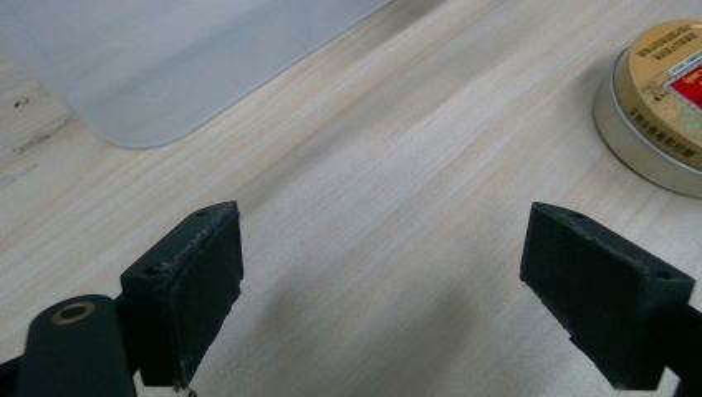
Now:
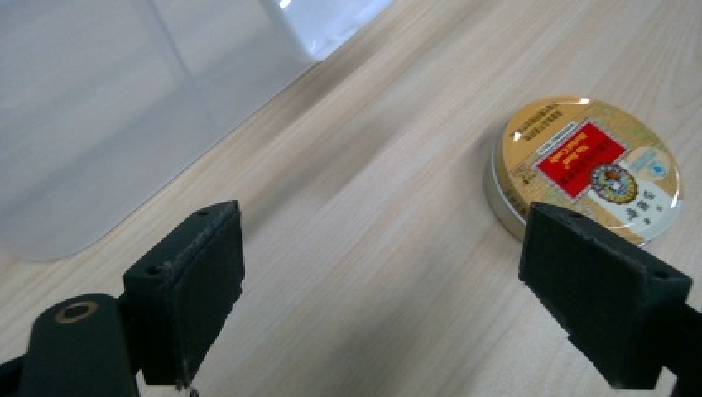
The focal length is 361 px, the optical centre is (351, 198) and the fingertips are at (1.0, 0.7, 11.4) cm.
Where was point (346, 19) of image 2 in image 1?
out of view
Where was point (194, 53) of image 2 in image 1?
out of view
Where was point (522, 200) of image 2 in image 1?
[653, 117]
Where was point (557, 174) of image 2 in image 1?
[693, 94]
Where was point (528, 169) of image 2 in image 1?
[660, 87]
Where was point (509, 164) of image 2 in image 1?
[637, 80]
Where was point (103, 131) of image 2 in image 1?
[194, 35]
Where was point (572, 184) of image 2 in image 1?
out of view
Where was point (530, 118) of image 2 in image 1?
[659, 38]
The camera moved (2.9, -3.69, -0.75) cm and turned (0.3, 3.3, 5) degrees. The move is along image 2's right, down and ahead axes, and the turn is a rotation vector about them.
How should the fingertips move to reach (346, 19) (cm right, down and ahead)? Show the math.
Same point in image 1: out of view, so can't triangulate
Depth ≈ 13.2 cm
Right of the camera = (x − centre x) × depth ÷ focal length = (346 − 351) × 13.2 ÷ 361 = -0.2 cm
Down from the camera = (y − centre y) × depth ÷ focal length = (19 − 198) × 13.2 ÷ 361 = -6.5 cm
Offset = (right, down, depth) − fingertips = (-0.2, -6.5, 13.2) − (1.0, 0.7, 11.4) = (-1.2, -7.2, 1.8) cm
Is that point where the fingertips would close? no
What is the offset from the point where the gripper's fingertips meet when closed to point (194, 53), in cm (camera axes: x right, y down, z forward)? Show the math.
Same point in image 1: out of view, so can't triangulate
Depth ≈ 19.7 cm
Right of the camera = (x − centre x) × depth ÷ focal length = (194 − 351) × 19.7 ÷ 361 = -8.6 cm
Down from the camera = (y − centre y) × depth ÷ focal length = (53 − 198) × 19.7 ÷ 361 = -7.9 cm
Offset = (right, down, depth) − fingertips = (-8.6, -7.9, 19.7) − (1.0, 0.7, 11.4) = (-9.6, -8.6, 8.3) cm
Is that point where the fingertips would close? no
